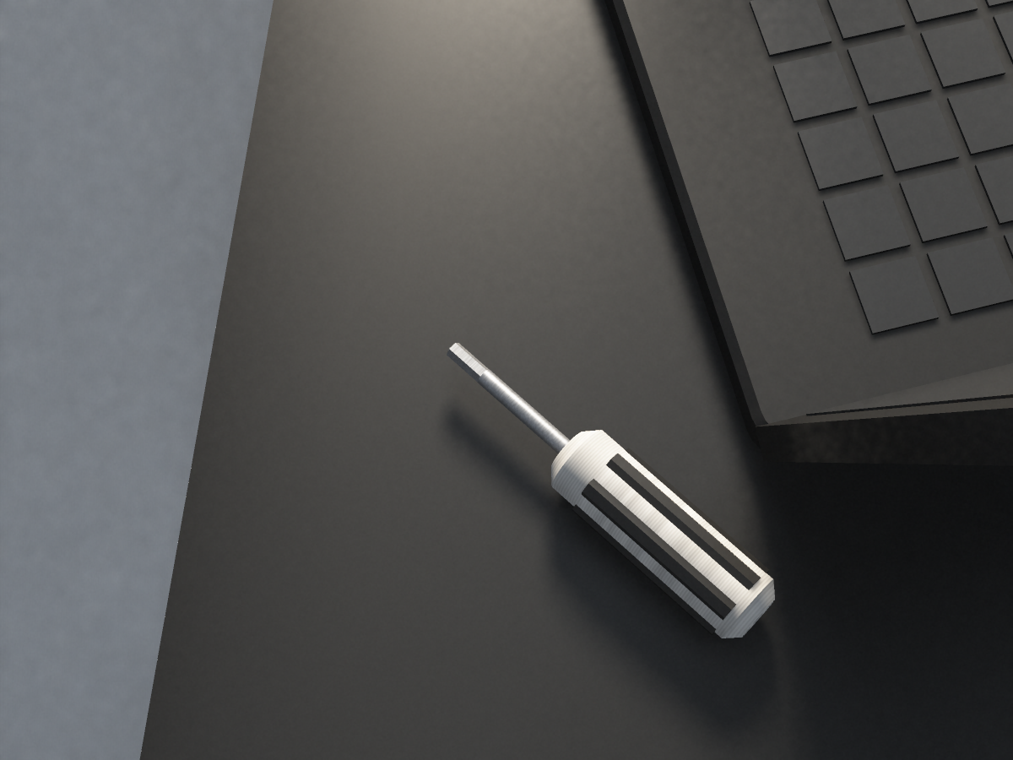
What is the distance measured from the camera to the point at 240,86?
37.5 cm

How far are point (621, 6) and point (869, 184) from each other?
0.249ft

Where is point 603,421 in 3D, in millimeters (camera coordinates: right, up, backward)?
(22, -10, -364)

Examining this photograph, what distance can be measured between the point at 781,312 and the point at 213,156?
0.438ft

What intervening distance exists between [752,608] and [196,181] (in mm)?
150

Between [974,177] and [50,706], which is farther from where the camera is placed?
[974,177]

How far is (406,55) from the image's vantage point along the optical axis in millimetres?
399

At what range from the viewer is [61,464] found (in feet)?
0.866

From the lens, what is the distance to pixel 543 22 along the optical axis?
403mm

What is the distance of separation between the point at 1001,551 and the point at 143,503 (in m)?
0.188

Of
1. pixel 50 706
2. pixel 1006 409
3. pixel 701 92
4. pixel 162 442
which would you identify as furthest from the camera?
pixel 701 92

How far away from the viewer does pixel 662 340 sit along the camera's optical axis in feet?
1.218

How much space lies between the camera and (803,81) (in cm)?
38.2

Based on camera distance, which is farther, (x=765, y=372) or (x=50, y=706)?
(x=765, y=372)

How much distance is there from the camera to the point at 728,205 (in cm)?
37.1

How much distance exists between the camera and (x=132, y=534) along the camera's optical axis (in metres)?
0.313

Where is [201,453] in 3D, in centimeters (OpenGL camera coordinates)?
(-7.0, -1.7, -36.1)
